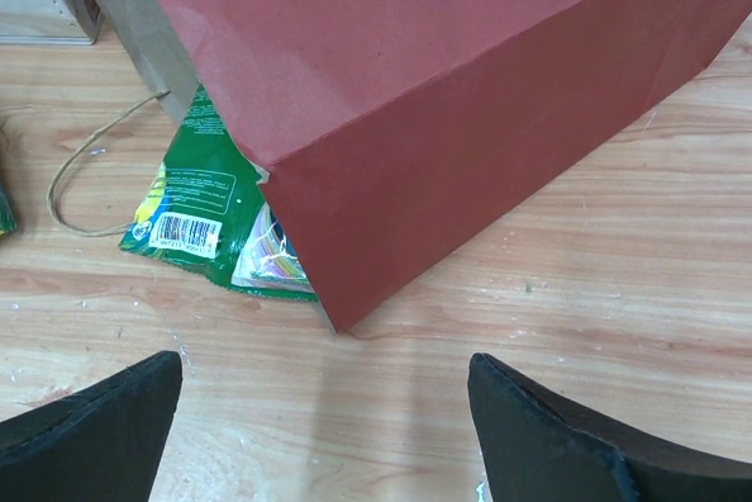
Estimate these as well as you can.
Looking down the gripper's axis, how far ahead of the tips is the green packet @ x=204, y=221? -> Around 10.4 centimetres
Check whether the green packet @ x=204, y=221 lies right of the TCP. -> No
